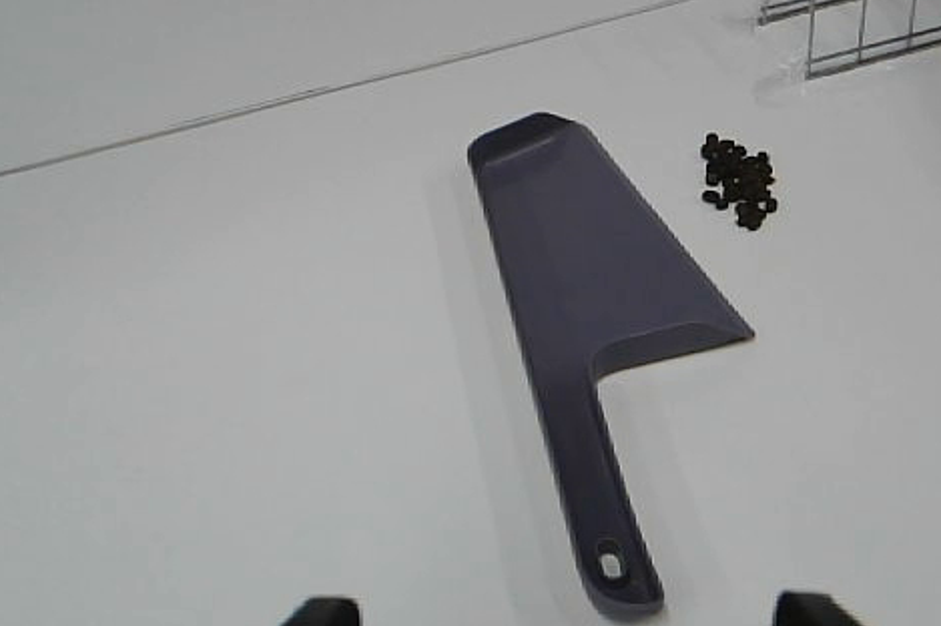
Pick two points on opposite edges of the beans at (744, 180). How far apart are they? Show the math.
Real span: about 4.1 cm
Endpoints: (704, 182), (774, 179)
Apparent span = sqrt((774 - 704)^2 + (182 - 179)^2) = 70 px
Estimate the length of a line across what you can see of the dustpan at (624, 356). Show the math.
Real span: about 11.6 cm
Endpoints: (531, 382), (748, 323)
Apparent span = sqrt((748 - 531)^2 + (382 - 323)^2) = 225 px
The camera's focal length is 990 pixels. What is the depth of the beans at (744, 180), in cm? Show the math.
Depth = focal length * real span / apparent span = 990 * 4.1 / 70 = 58.0 cm
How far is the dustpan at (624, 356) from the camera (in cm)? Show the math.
Depth = focal length * real span / apparent span = 990 * 11.6 / 225 = 51.0 cm
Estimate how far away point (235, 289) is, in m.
0.57
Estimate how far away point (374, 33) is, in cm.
75.2
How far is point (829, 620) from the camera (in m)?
0.11
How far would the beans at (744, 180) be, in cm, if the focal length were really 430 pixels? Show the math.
Depth = focal length * real span / apparent span = 430 * 4.1 / 70 = 25.2 cm
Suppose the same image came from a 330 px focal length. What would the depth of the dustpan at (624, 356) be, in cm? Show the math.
Depth = focal length * real span / apparent span = 330 * 11.6 / 225 = 17.0 cm
